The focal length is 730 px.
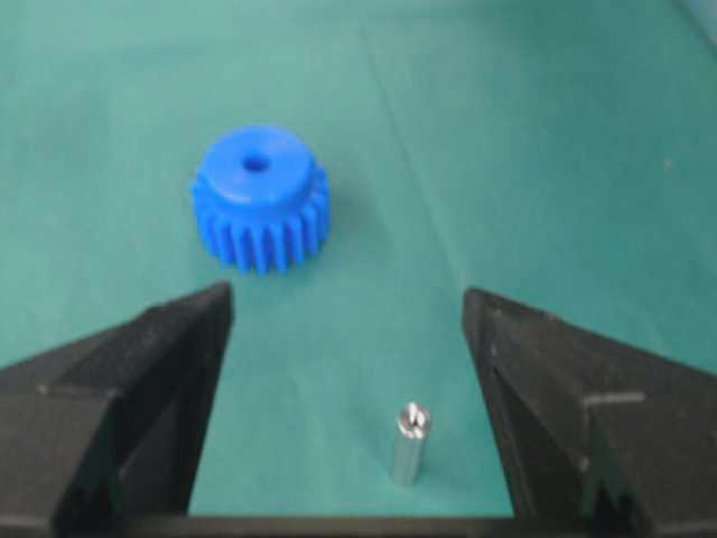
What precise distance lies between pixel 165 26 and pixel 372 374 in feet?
0.934

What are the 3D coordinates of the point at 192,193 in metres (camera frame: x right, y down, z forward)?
(-0.076, -0.041, 0.342)

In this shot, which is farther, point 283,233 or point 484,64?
point 484,64

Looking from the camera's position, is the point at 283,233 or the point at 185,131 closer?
the point at 283,233

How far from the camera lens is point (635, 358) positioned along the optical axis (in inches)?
4.25

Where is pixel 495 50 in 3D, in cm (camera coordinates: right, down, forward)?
(8.9, -14.4, 45.8)

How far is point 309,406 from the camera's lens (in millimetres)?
305

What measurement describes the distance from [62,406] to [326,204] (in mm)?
256

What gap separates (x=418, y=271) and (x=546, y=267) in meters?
0.062

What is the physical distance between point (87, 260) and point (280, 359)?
11.0 cm

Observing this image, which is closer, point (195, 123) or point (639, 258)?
point (639, 258)

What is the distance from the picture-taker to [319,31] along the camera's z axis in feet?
1.530

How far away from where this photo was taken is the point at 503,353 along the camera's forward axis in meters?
0.129

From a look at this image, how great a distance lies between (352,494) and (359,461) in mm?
14

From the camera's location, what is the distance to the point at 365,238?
1.187 ft

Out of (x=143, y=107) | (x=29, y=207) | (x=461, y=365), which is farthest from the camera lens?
(x=143, y=107)

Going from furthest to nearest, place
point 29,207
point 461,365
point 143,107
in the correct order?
point 143,107 > point 29,207 > point 461,365

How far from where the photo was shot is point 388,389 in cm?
31.0

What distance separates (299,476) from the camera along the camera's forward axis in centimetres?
28.6

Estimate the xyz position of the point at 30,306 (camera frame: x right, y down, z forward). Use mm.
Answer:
(-148, 12, 333)

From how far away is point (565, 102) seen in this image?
0.428 m

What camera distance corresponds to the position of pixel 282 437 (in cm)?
29.6

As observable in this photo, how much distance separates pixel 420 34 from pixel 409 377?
25.2 centimetres
